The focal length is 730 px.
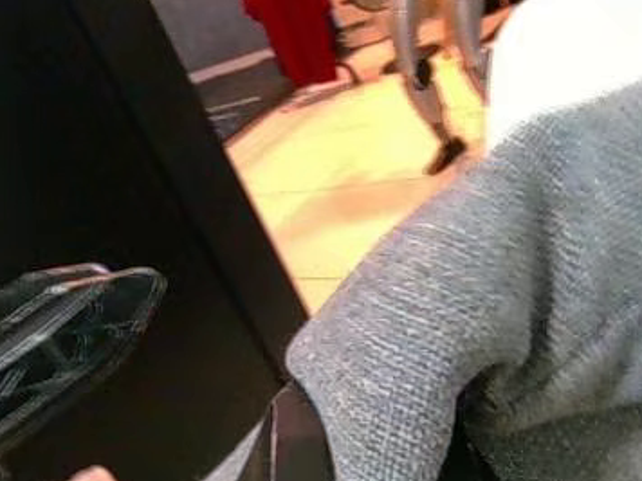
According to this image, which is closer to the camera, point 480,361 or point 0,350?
point 480,361

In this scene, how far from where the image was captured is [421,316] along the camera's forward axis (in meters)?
0.079

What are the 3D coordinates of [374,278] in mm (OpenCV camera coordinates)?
(6, 4, 84)

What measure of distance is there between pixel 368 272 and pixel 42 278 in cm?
10.5

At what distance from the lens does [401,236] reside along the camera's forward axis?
8.6 centimetres

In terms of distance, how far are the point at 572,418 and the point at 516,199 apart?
0.030 m

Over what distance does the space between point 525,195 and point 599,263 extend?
0.040ft

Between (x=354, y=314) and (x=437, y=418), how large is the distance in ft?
0.050

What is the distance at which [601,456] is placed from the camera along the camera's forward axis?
9.3 centimetres

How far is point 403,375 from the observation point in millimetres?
77

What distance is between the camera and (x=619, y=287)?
8.7cm

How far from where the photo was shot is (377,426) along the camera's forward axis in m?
0.075

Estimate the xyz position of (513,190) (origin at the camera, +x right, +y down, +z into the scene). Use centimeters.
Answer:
(2.1, -0.6, 8.3)

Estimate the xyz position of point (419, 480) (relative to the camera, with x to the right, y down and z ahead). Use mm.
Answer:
(10, 24, 73)

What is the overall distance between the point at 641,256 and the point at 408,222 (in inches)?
1.09

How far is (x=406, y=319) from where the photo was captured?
7.9 cm

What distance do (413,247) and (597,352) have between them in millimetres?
24

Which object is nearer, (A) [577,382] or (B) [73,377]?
(A) [577,382]

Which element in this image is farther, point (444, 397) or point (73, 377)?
point (73, 377)

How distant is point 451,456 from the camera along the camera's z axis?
0.079 meters

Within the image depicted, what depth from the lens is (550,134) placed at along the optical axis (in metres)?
0.087
